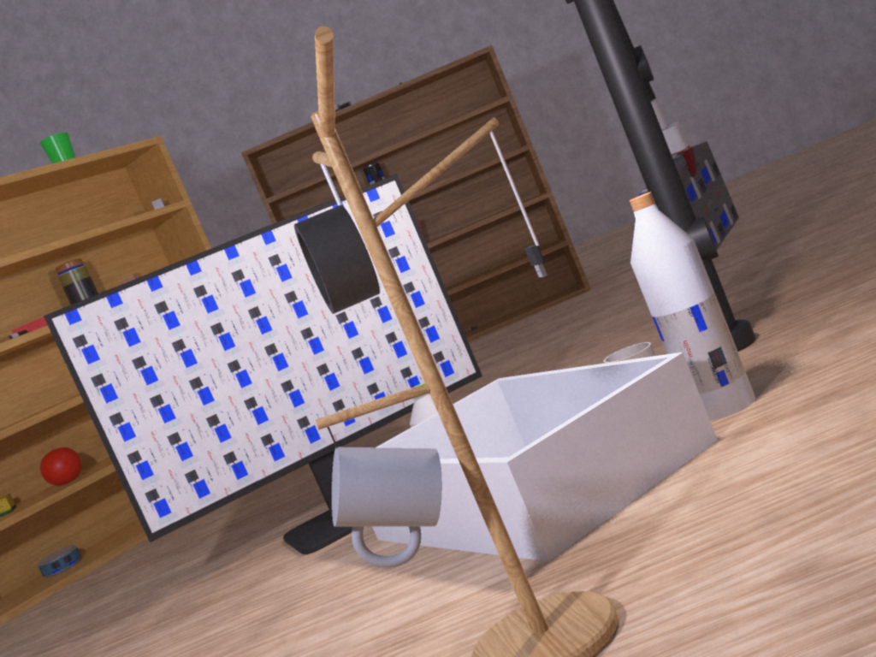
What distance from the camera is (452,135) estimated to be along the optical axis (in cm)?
313.5

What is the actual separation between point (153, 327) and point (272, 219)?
1.535 metres

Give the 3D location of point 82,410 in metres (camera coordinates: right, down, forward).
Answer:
(-0.819, 0.188, 2.280)

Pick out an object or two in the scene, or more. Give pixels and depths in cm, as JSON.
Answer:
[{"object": "USB stick", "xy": [535, 259], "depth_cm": 88.4}, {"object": "bottle", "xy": [687, 309], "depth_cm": 129.5}]

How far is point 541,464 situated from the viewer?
109.2cm

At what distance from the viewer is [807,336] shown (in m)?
1.528

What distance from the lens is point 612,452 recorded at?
1.146 meters

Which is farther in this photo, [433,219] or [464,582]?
[433,219]

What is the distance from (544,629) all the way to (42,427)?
1.648 metres

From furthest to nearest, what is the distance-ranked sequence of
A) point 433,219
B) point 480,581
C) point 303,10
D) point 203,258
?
point 303,10, point 433,219, point 203,258, point 480,581

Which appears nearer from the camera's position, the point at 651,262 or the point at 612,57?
the point at 651,262

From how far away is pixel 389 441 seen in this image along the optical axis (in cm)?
143.6

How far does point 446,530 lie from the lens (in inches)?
48.94

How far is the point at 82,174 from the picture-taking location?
233.4 cm

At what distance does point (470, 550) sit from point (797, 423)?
0.420 m

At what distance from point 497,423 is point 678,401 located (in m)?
0.388

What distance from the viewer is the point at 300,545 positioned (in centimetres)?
152.6

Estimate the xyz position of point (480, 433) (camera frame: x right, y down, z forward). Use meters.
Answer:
(0.065, 0.161, 1.519)
